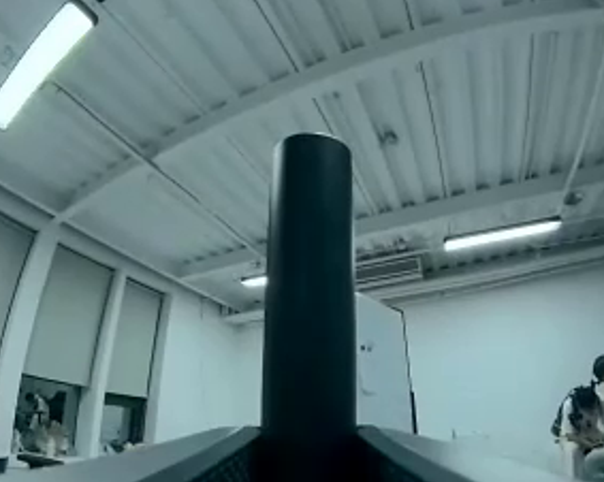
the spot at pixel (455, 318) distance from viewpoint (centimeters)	370
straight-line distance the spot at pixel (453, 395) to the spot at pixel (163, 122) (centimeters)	399
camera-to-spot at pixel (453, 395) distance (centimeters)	328
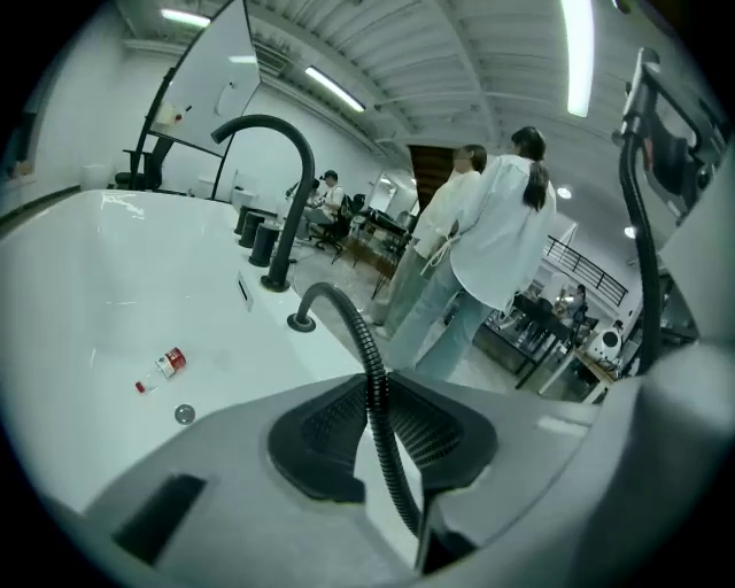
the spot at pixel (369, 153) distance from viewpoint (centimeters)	381
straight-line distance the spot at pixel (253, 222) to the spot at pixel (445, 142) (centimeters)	351
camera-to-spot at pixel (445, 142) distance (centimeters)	235
